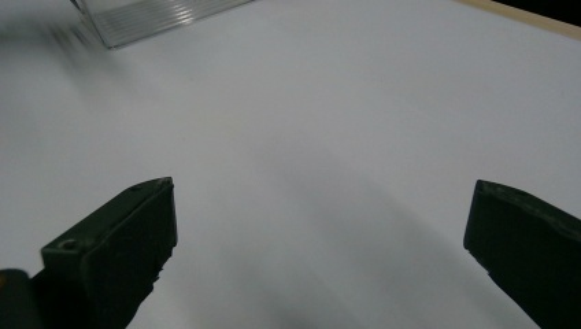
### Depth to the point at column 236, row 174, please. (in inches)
7.7 inches

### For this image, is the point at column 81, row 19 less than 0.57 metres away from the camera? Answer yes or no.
yes

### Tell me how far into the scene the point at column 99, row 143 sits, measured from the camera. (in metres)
0.217 metres

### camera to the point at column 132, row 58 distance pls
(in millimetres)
289 millimetres

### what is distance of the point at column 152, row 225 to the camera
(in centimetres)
7.8 centimetres

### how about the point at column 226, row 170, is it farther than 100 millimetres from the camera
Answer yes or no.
yes

